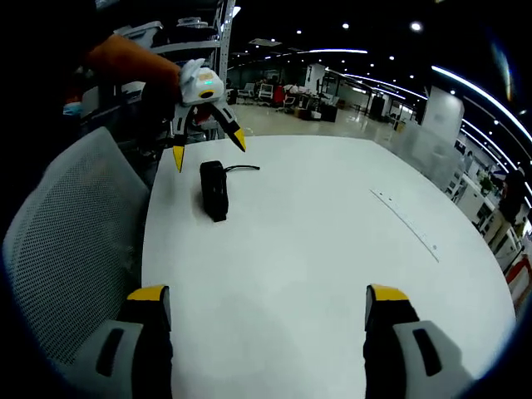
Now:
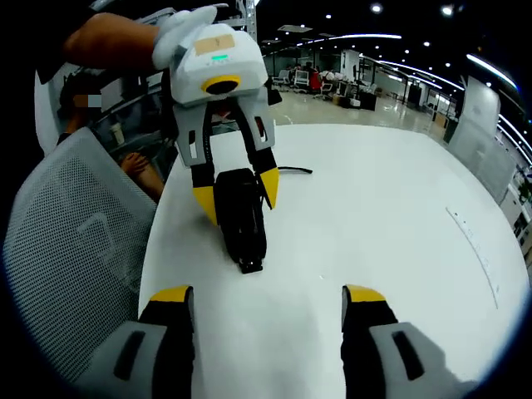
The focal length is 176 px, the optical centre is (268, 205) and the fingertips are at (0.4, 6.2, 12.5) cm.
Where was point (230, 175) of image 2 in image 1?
[208, 163]
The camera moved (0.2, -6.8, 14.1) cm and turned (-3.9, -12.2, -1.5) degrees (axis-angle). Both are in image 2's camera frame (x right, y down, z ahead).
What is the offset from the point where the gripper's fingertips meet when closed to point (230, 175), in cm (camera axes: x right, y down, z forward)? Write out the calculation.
Match in image 1: (208, 163)
Lens distortion: too large to triangulate
Depth by eye ≈ 17.3 cm
Right of the camera = (x − centre x) × depth / focal length = (230 − 268) × 17.3 / 176 = -3.7 cm
Down from the camera = (y − centre y) × depth / focal length = (175 − 205) × 17.3 / 176 = -2.9 cm
From the fingertips = (right, down, depth) − fingertips = (-3.7, -2.9, 17.3) − (0.4, 6.2, 12.5) = (-4.1, -9.1, 4.8) cm
Between the fingers? no
